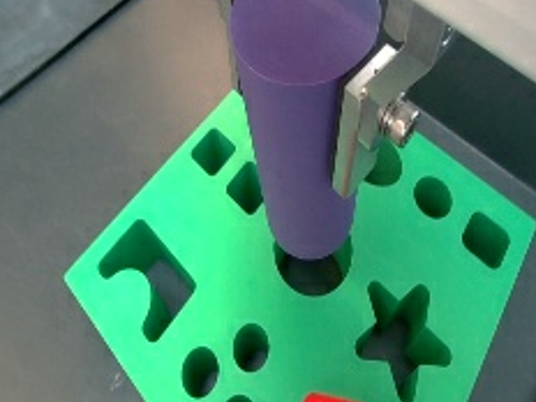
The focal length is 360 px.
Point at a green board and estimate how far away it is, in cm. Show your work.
Location: (430, 259)
Endpoints: (110, 229), (477, 375)
Span in pixels = sqrt((477 - 110)**2 + (375 - 229)**2) = 395 px
Real span ~ 24.5 cm
Distance from the camera = focal length * real span / span in pixels = 360 * 24.5 / 395 = 22.3 cm
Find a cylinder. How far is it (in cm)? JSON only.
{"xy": [301, 21], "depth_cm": 12.0}
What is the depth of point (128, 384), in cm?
25.7
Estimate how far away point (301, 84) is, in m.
0.11
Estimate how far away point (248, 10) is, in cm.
12.3
